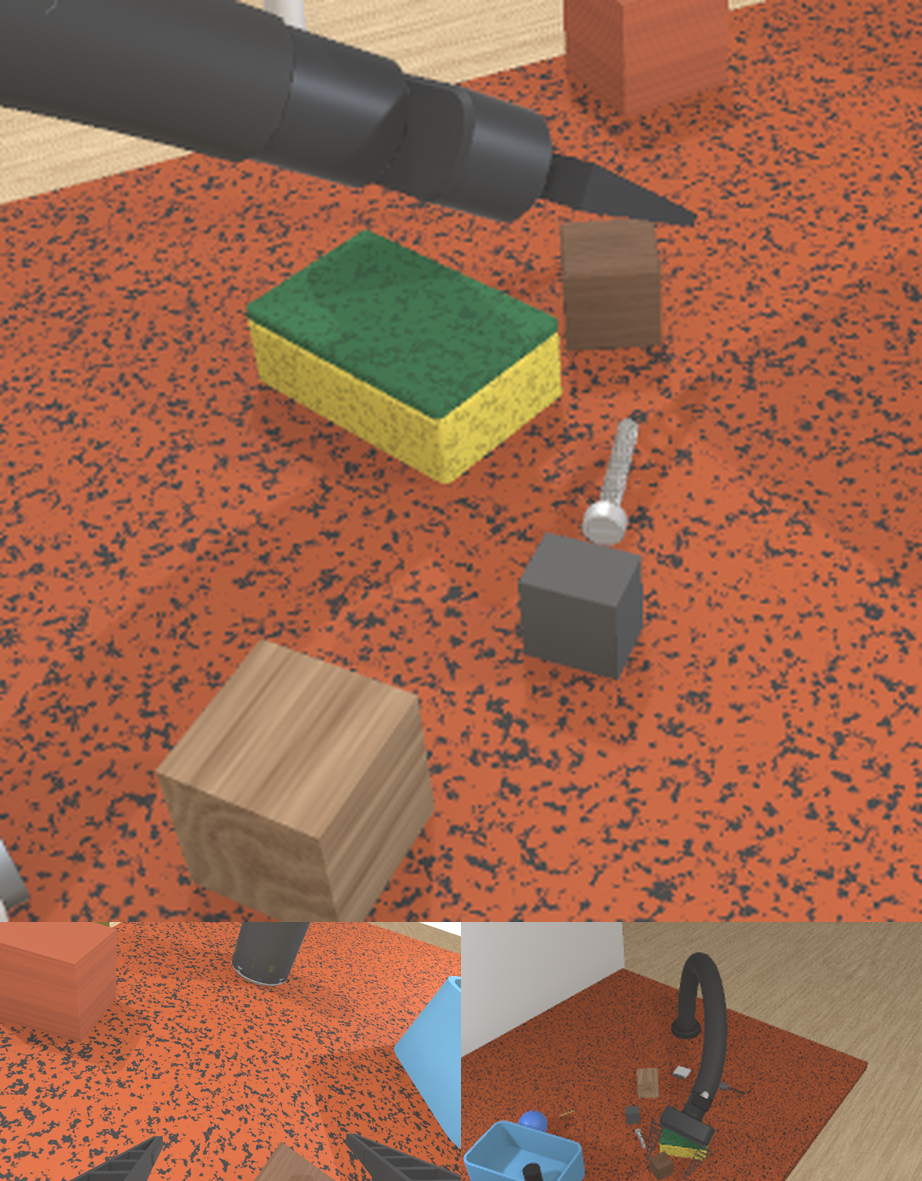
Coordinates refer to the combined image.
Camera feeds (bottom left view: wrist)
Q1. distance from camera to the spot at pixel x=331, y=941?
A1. 51.1 centimetres

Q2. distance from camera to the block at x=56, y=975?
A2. 18.4 centimetres

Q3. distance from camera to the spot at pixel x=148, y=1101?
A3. 19.4 centimetres

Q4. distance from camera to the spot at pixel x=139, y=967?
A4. 30.7 centimetres

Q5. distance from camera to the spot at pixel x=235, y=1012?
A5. 29.1 centimetres

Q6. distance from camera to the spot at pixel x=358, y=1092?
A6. 25.0 centimetres

